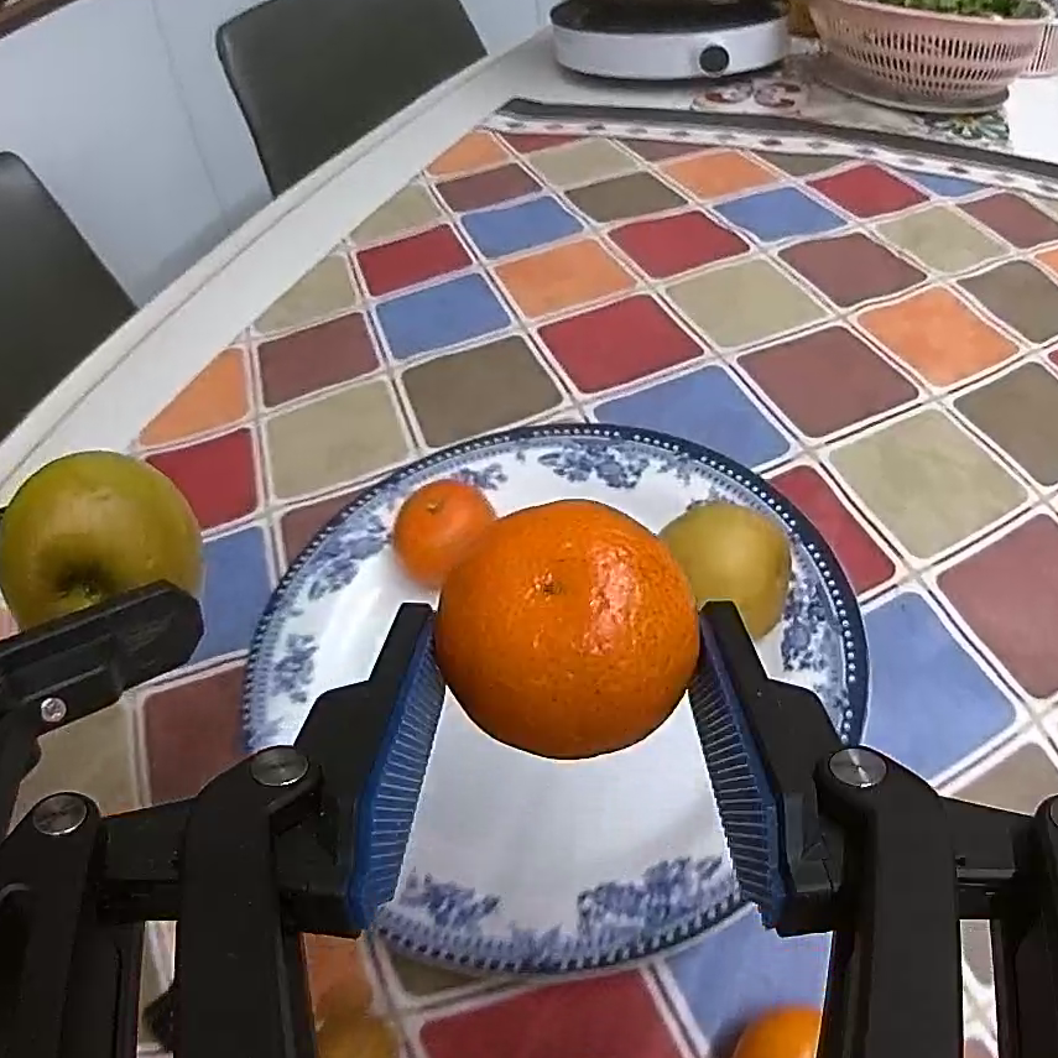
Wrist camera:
The orange at (564, 624) is approximately 3.6 cm in width.
Of the green apple at (90, 529) and the orange at (564, 624), the shallower in depth is the orange.
